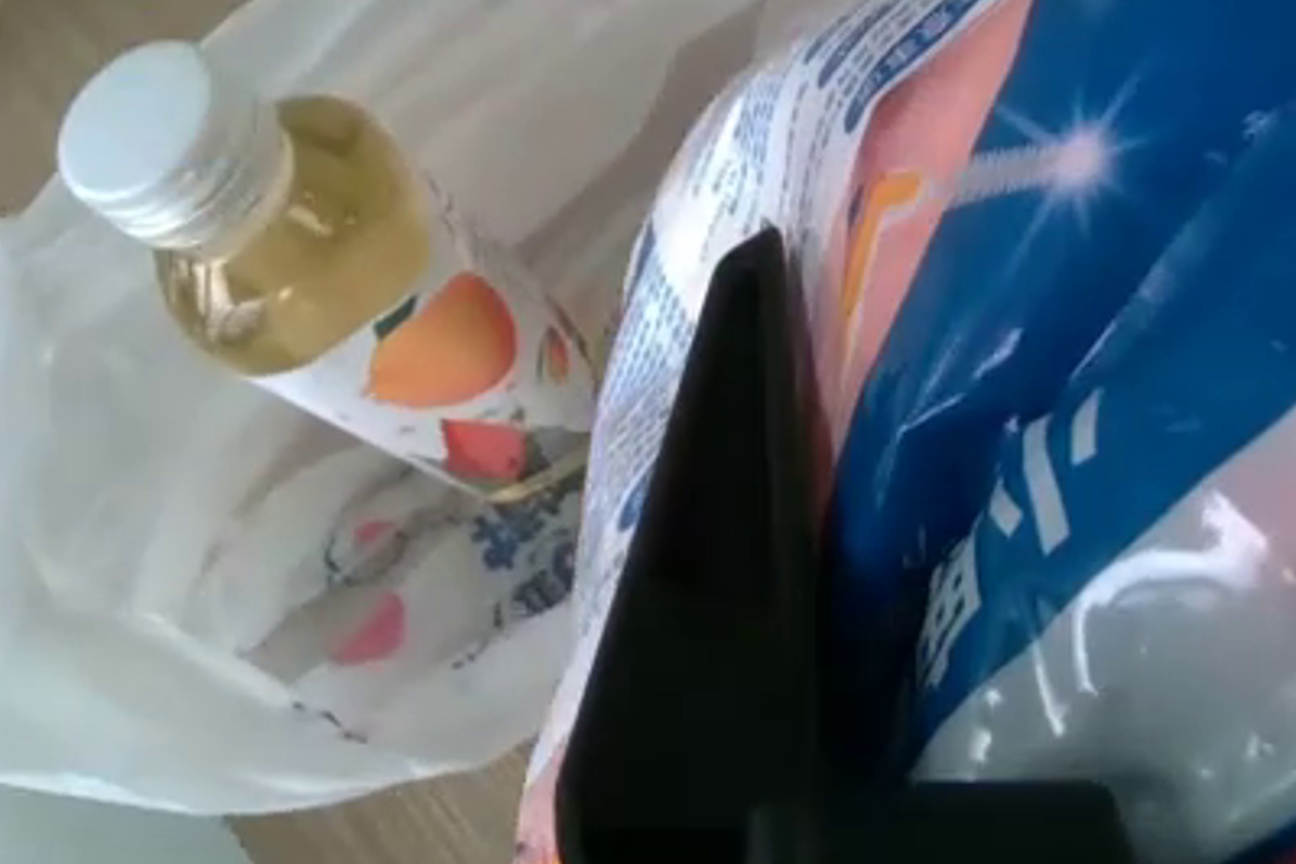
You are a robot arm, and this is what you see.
Relative to the photo, should the bag @ x=154, y=531 be pushed down or up so it arrives at the bottle @ x=332, y=287? Answer in JSON. -> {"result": "up"}
Quick one: the bottle @ x=332, y=287 wider than 0.03 m? Answer in JSON. -> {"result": true}
what sideways direction should the bag @ x=154, y=531 move in to be centred in the image horizontally? Answer in JSON. -> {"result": "right"}
